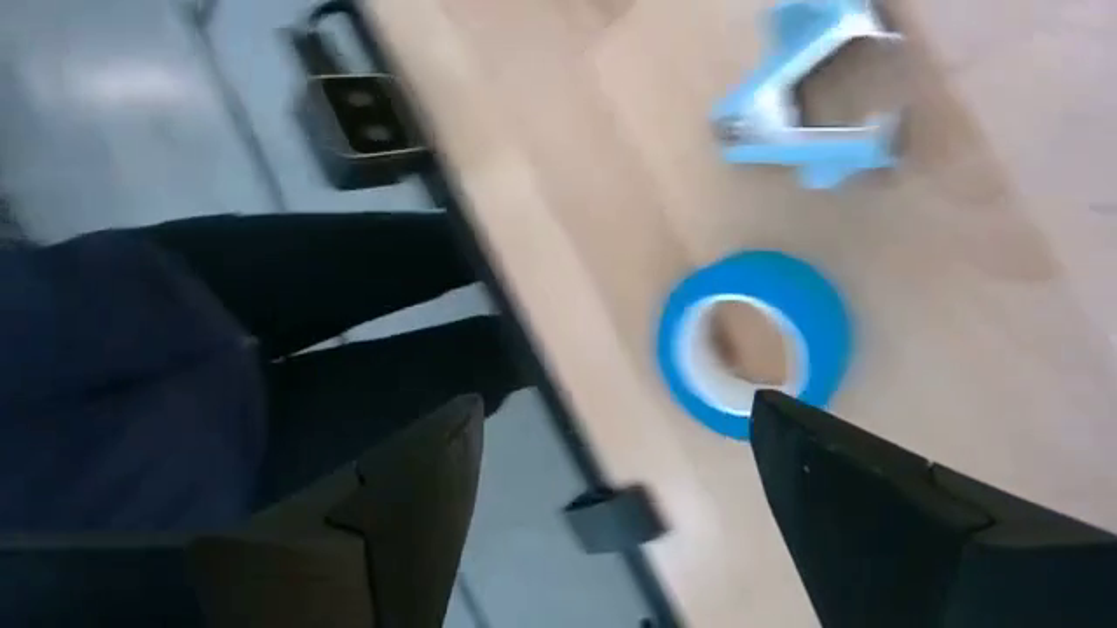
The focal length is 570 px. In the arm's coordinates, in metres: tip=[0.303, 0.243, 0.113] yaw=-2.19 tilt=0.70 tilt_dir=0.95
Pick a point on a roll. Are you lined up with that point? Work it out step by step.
Roll: at (765, 279)
Spot straight below the gripper: (774, 307)
Gap right in the picture ≈ -0.004 m
Gap up in the picture ≈ 0.008 m
Picture right, in the arm's axes = (cos(yaw), sin(yaw)) = (cos(-2.19), sin(-2.19)) = (-0.580, -0.814)
Picture up, in the arm's axes = (-sin(yaw), cos(yaw)) = (0.814, -0.580)
Move = gap right × picture right + gap up × picture up = -0.004 × (-0.580, -0.814) + 0.008 × (0.814, -0.580) = (0.009, -0.001) m
New position = tip + move = (0.303, 0.243) + (0.009, -0.001) = (0.312, 0.242) m
Length of the move = √(0.009² + (-0.001)²) = 0.009 m
Lined up (within 0.02 m)? 0.009 < 0.02, so yes
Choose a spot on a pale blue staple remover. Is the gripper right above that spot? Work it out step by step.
Pale blue staple remover: at (765, 136)
Spot straight below the gripper: (774, 307)
Gap right in the picture ≈ -0.014 m
Gap up in the picture ≈ 0.048 m
Picture right, in the arm's axes = (cos(yaw), sin(yaw)) = (cos(-2.19), sin(-2.19)) = (-0.580, -0.814)
Picture up, in the arm's axes = (-sin(yaw), cos(yaw)) = (0.814, -0.580)
Move = gap right × picture right + gap up × picture up = -0.014 × (-0.580, -0.814) + 0.048 × (0.814, -0.580) = (0.047, -0.016) m
New position = tip + move = (0.303, 0.243) + (0.047, -0.016) = (0.350, 0.227) m
Length of the move = √(0.047² + (-0.016)²) = 0.050 m
Lined up (within 0.02 m)? 0.050 ≥ 0.02, so no
